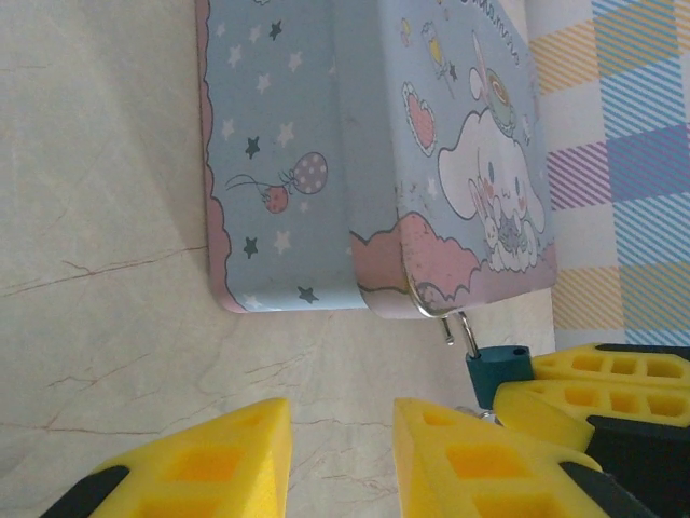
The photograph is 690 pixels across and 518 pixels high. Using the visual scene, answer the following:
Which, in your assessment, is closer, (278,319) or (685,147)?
(278,319)

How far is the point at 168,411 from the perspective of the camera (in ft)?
0.424

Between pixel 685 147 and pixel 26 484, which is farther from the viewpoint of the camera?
pixel 685 147

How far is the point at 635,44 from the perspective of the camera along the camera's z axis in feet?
1.867

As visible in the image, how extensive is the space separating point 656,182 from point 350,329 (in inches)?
22.10

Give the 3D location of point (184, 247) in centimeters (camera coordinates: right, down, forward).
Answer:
(-5.0, -0.4, 13.8)

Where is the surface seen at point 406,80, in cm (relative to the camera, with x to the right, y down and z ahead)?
(1.7, -4.6, 10.8)

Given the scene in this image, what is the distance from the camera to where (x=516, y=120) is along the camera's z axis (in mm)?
194

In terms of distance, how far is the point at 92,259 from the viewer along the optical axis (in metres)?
0.115

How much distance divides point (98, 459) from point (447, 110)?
14.0 cm

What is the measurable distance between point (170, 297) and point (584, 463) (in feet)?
0.379

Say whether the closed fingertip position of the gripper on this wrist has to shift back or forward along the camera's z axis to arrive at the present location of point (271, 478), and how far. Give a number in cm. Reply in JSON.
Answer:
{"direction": "back", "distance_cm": 2.2}

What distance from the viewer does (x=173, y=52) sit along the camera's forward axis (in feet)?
0.459

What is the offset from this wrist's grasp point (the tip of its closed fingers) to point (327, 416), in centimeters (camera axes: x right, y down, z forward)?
(-0.6, 3.4, 9.4)

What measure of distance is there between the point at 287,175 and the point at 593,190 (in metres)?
0.616

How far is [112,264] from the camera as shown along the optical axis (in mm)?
120

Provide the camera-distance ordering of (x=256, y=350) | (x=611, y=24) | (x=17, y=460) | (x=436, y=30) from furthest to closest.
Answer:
(x=611, y=24) > (x=256, y=350) > (x=436, y=30) > (x=17, y=460)

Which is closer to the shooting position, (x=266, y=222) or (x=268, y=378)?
(x=266, y=222)

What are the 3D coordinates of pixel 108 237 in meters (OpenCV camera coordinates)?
(-0.065, -0.006, 0.119)

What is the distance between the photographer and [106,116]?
0.398 feet

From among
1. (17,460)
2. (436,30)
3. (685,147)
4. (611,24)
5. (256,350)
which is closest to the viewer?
(17,460)

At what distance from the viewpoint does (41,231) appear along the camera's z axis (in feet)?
0.349

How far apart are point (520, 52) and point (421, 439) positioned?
0.209 meters

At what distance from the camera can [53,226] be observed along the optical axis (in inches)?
4.28

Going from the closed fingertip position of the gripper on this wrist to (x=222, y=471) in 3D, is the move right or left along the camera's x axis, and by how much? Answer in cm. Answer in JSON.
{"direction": "left", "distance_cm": 2.0}

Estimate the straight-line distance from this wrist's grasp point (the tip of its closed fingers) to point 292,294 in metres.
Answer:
0.040
